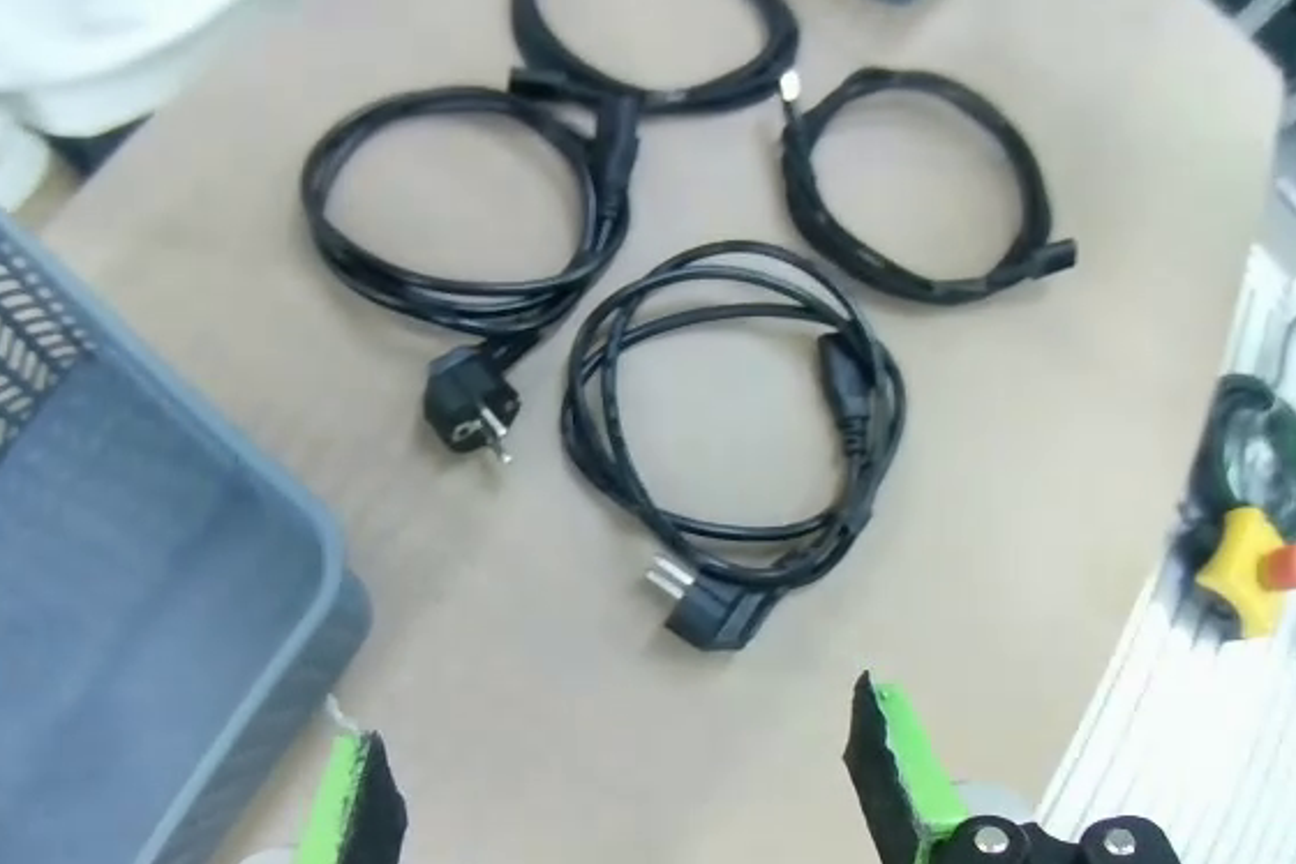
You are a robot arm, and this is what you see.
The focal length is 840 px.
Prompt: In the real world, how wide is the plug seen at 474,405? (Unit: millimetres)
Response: 41

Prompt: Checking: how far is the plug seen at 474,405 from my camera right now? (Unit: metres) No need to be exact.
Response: 0.34

